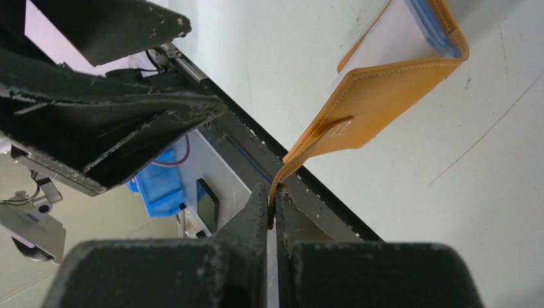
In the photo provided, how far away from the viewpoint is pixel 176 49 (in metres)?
0.517

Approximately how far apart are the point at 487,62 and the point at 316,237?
18.0 cm

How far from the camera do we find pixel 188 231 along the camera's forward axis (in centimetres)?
93.3

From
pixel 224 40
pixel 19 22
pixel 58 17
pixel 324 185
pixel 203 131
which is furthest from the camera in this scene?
pixel 203 131

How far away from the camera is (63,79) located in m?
0.109

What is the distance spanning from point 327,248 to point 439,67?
14.8 centimetres

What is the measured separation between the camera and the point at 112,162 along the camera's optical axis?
0.498 feet

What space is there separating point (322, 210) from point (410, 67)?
259 millimetres

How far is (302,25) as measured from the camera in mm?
276

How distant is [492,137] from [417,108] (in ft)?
0.180

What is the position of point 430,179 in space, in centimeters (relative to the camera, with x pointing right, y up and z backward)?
(13.6, -2.1, -23.8)

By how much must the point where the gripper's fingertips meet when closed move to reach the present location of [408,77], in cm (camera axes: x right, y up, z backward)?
(6.9, 5.7, 0.9)

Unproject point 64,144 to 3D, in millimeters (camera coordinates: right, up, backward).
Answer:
(-97, 5, -127)

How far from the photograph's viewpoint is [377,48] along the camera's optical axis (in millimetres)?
210

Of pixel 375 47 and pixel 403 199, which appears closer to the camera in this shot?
pixel 375 47

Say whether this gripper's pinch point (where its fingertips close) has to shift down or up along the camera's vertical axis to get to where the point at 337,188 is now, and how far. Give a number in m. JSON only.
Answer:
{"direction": "down", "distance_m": 0.023}

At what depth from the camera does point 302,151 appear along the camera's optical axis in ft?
0.493

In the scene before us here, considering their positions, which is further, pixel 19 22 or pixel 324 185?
pixel 324 185

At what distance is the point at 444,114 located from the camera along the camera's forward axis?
0.209m

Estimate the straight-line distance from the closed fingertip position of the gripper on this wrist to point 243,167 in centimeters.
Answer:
33.0

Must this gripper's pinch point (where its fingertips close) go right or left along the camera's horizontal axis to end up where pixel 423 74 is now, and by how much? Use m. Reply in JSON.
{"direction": "right", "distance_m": 0.079}

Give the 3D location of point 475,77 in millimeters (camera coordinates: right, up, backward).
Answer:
(137, 53, -185)

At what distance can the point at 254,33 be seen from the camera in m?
0.333

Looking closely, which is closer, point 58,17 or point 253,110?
point 58,17

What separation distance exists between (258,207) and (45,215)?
3.240ft

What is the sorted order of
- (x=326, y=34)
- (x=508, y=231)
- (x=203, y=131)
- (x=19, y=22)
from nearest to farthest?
(x=19, y=22)
(x=508, y=231)
(x=326, y=34)
(x=203, y=131)

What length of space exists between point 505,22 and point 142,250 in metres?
0.222
